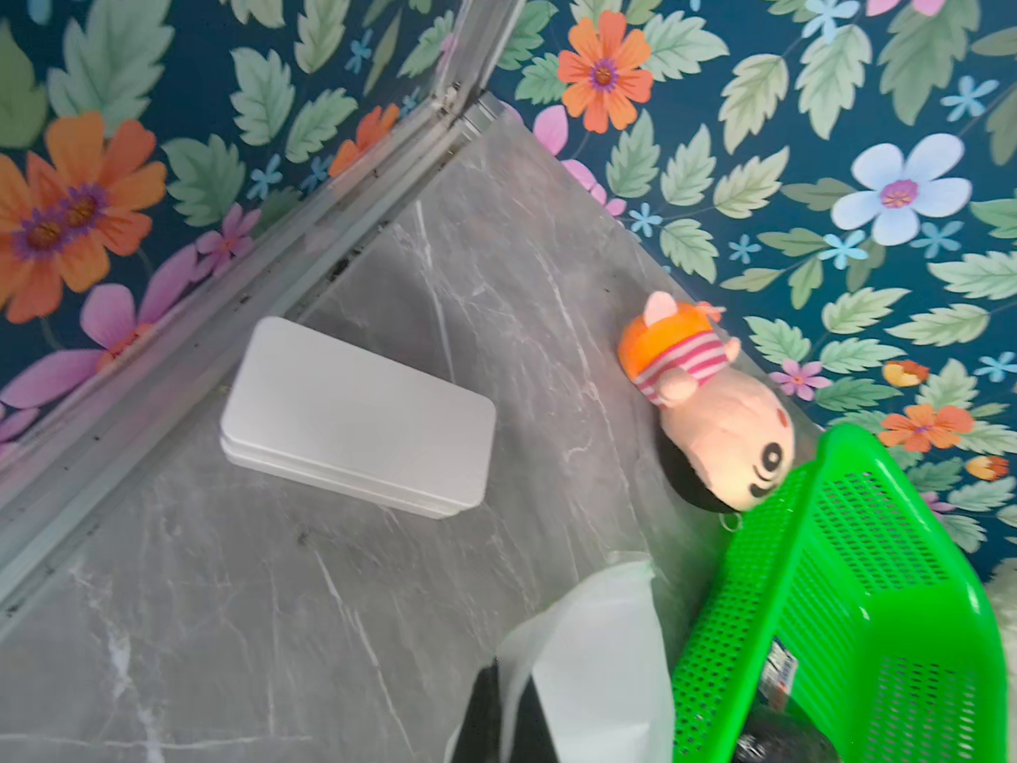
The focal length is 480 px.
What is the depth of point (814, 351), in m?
0.532
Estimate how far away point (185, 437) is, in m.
0.266
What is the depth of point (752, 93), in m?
0.396
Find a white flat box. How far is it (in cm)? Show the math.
Pixel: (354, 417)
Opposite edges: (233, 383), (489, 461)
Span in the image = √((489 − 233)² + (461 − 383)²) = 268 px
Actual span ≈ 13.7 cm
Distance from the camera = focal length × actual span ÷ span in the image = 480 × 13.7 ÷ 268 = 24.5 cm
